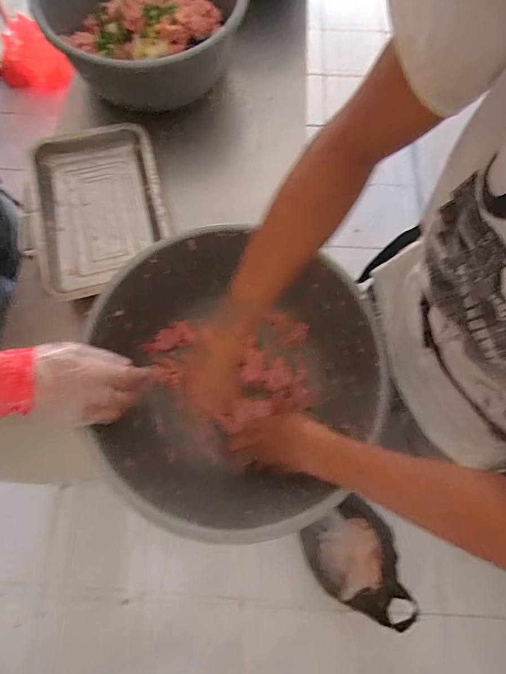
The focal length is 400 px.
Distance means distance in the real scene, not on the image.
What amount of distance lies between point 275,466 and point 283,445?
3.0 cm

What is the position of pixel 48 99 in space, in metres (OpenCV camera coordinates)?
(-0.941, -1.099, 1.673)

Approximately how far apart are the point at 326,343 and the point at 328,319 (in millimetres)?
38

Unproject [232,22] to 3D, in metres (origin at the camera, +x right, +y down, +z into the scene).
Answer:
(-0.037, -0.552, 0.627)

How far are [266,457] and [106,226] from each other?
1.490 feet

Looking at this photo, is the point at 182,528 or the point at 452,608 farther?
the point at 452,608

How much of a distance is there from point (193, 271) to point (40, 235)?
0.834 feet

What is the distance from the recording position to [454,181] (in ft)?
1.059

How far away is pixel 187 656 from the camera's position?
132.3 centimetres

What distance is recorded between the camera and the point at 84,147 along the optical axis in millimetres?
654

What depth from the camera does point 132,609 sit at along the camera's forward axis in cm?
131.6

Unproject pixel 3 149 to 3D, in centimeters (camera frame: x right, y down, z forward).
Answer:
(-114.9, -87.1, 170.2)

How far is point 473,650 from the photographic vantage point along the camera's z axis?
1.314m

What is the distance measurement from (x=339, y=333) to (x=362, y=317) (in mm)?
43

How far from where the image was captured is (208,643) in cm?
132.9

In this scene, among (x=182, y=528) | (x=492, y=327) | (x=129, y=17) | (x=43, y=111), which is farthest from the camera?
(x=43, y=111)

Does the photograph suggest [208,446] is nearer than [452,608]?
Yes

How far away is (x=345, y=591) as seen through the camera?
1190 millimetres

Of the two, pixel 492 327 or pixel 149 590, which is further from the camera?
pixel 149 590

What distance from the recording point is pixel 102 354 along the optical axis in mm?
472

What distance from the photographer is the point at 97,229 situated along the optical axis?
0.659 metres

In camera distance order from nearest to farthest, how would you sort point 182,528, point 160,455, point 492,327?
point 492,327 → point 182,528 → point 160,455

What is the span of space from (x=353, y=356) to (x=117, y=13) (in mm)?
755
